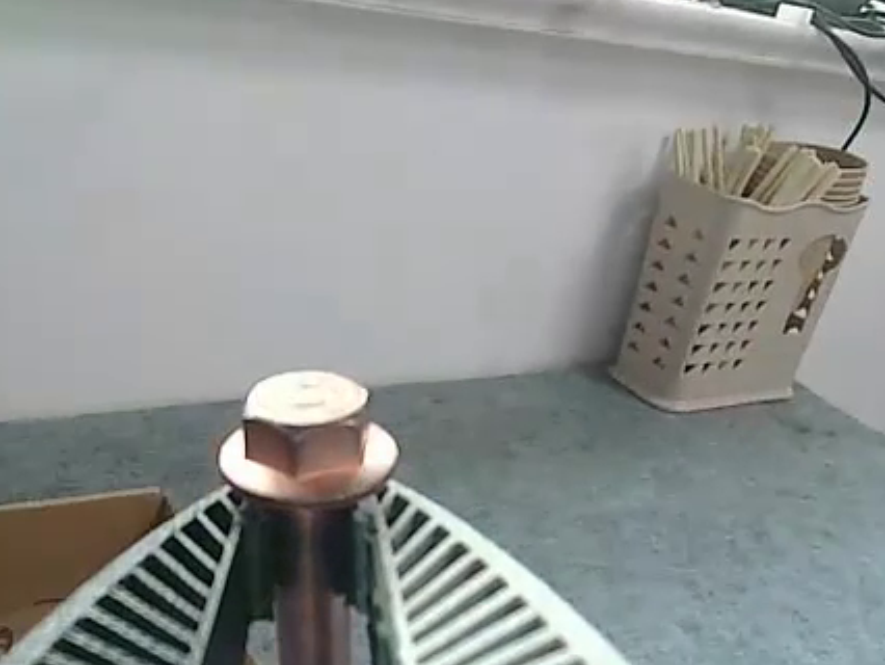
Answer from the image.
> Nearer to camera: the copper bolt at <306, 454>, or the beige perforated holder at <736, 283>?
The copper bolt
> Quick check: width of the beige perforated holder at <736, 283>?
Around 13.5 centimeters
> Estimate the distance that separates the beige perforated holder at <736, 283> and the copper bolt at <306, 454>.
Around 58.2 centimeters
